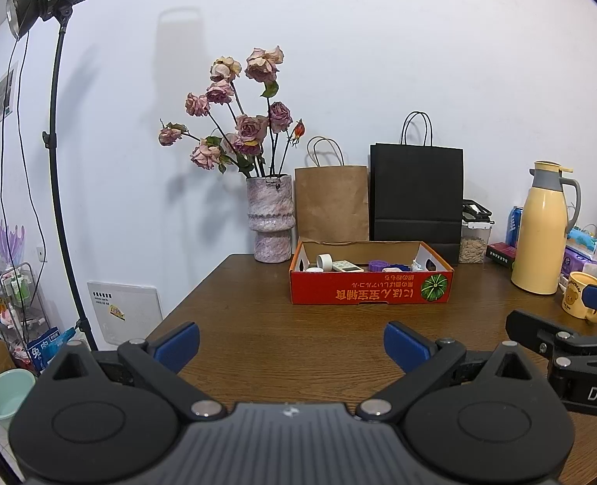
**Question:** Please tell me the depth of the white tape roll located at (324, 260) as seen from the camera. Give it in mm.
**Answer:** Estimated at 711 mm.

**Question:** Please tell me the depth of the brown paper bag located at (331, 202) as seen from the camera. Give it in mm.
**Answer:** Estimated at 802 mm.

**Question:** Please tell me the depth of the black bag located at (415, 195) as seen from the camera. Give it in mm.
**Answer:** Estimated at 724 mm.

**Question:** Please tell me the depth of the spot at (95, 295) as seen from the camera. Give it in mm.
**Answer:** Estimated at 1091 mm.

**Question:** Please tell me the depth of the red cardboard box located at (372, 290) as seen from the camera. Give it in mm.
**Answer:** Estimated at 545 mm.

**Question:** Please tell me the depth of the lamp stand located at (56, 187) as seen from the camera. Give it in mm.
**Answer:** Estimated at 606 mm.

